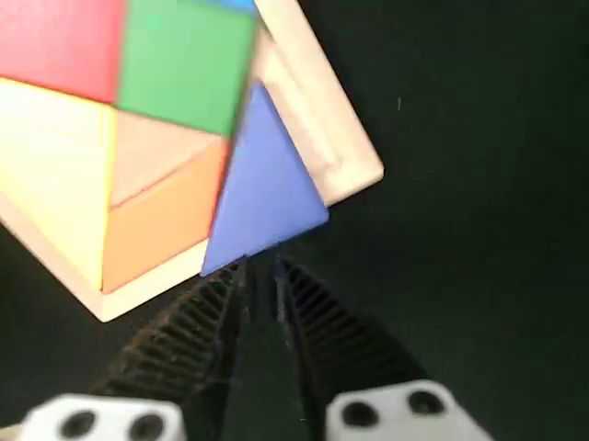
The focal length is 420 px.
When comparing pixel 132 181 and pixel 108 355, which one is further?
pixel 108 355

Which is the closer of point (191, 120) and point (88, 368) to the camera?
point (191, 120)

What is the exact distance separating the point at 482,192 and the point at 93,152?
5.43 inches

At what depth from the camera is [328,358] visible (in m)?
0.090

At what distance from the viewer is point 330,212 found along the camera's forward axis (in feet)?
0.511

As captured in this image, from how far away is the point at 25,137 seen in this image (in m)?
0.142

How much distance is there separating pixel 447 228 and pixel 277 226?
0.065 m

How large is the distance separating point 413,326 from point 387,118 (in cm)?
9.0

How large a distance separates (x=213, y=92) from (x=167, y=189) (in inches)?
1.52

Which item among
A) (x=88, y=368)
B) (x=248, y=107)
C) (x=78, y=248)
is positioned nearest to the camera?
(x=248, y=107)

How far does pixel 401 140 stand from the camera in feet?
0.472

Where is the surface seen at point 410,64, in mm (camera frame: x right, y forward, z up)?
(39, 134, 48)

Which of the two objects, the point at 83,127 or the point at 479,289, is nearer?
the point at 83,127

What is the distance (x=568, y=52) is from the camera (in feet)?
0.432

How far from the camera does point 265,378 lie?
0.190 m

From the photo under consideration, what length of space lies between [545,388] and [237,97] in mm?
188

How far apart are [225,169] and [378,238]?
0.209ft

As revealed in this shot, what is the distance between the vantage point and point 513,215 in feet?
0.510

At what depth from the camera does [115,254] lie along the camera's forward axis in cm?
16.1

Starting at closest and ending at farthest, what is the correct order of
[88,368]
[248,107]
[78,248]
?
[248,107] → [78,248] → [88,368]

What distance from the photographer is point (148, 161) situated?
0.145 m

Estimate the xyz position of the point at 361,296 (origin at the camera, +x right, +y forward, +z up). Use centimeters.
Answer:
(3.0, 17.1, -3.4)

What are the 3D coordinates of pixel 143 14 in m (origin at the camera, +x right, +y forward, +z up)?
(-0.043, 0.125, 0.060)
